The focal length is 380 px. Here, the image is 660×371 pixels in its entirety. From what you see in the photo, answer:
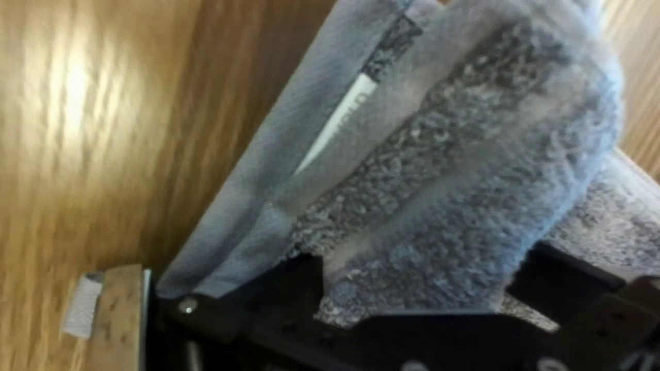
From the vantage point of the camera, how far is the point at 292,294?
0.306 ft

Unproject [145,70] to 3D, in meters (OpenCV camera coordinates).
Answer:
(-0.048, -0.030, 0.098)

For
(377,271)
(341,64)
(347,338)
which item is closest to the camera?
(347,338)

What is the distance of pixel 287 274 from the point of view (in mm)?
112

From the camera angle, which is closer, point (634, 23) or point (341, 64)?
point (341, 64)

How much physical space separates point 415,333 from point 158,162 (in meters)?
0.083

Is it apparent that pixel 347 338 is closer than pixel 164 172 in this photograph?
Yes

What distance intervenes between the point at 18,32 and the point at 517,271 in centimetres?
15.8

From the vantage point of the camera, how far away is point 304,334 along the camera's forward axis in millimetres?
84

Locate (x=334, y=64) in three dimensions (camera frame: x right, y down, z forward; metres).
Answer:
(0.002, -0.035, 0.108)

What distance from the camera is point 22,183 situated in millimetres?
104

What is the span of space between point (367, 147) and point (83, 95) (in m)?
0.078

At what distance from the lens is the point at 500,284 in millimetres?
130

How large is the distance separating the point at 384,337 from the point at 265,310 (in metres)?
0.034

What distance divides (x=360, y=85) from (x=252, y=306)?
71 mm

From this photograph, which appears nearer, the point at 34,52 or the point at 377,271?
the point at 34,52

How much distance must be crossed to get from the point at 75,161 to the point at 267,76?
0.058 m

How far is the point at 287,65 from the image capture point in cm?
10.5

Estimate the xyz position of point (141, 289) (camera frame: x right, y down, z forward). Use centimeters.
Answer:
(-4.9, 2.7, 9.9)

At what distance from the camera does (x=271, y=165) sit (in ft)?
0.385

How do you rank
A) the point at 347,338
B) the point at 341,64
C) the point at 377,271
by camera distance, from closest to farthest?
1. the point at 347,338
2. the point at 341,64
3. the point at 377,271

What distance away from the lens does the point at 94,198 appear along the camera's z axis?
4.31 inches

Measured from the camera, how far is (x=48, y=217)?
0.109 m
